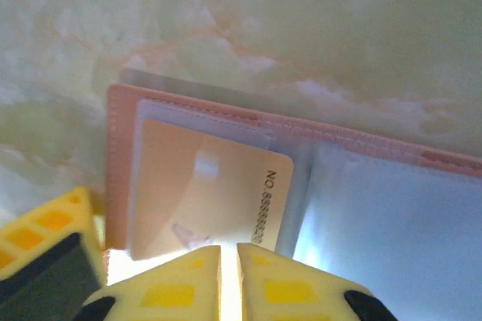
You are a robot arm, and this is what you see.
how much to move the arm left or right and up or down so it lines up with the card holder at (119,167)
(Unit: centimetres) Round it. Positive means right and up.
-4, 1
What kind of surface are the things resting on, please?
A pale, marbled surface
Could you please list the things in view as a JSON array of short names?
["pink card holder", "orange card", "clear plastic sleeves", "yellow gripper fingers", "marbled surface"]
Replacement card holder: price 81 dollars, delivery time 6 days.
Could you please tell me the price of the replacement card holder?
The replacement card holder costs 81 dollars.
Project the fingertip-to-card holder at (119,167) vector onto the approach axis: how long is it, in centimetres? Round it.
4
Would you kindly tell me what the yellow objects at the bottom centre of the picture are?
They appear to be the yellow fingers of the gripper.
